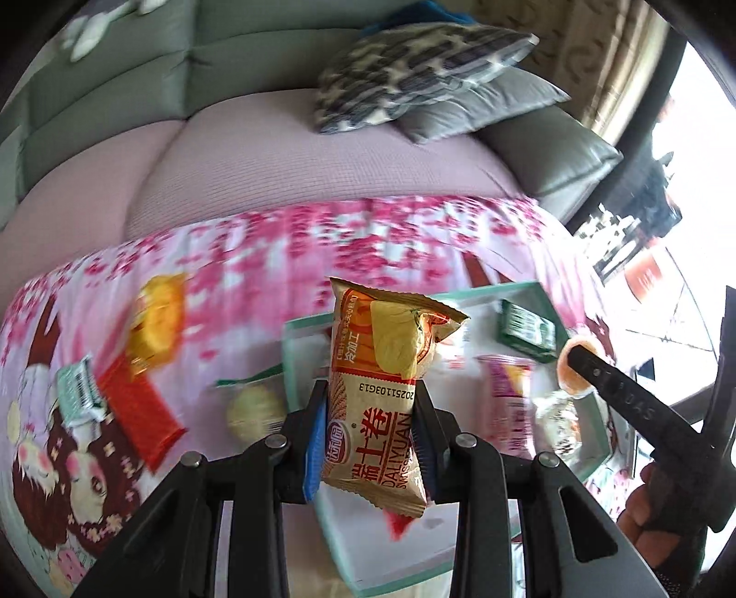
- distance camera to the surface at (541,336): 25.2 cm
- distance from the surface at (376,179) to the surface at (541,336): 30.3 cm
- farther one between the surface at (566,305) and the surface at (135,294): The surface at (566,305)
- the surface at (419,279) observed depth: 29.6 cm
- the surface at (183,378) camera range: 20.9 cm
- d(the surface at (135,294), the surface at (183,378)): 12.6 cm
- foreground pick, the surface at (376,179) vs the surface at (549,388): The surface at (549,388)
